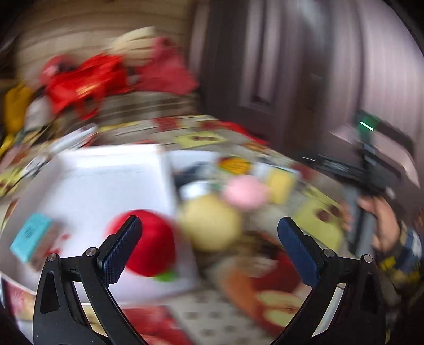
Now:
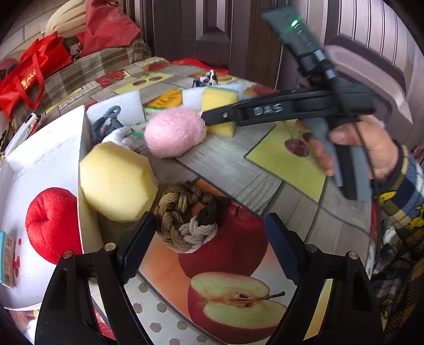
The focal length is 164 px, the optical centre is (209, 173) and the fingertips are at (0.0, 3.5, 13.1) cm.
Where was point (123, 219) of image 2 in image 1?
[214, 248]
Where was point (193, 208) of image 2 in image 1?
[259, 247]
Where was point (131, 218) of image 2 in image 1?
[218, 249]
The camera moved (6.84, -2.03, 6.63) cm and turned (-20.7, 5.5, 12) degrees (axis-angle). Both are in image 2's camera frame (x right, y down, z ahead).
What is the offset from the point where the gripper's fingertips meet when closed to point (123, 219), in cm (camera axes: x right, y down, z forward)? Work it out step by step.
In image 1: (214, 248)
Lens distortion: too large to triangulate
Depth by eye ≈ 11.6 cm
Right of the camera ≈ -7.0 cm
Down from the camera ≈ 3.7 cm
Offset = (right, down, depth) - fingertips = (-7.0, 3.7, 11.6) - (0.0, 3.5, 13.1) = (-7.0, 0.2, -1.5) cm
Would the fingertips close on that exact spot? no
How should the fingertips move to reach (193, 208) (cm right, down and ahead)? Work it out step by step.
In image 1: (259, 247)
Lens distortion: too large to triangulate
Depth by eye ≈ 13.0 cm
Right of the camera = (x - centre x) × depth / focal length = (193 - 209) × 13.0 / 164 = -1.3 cm
Down from the camera = (y - centre y) × depth / focal length = (208 - 173) × 13.0 / 164 = 2.8 cm
Offset = (right, down, depth) - fingertips = (-1.3, 2.8, 13.0) - (0.0, 3.5, 13.1) = (-1.3, -0.7, -0.1) cm
Would the fingertips close on that exact spot? yes
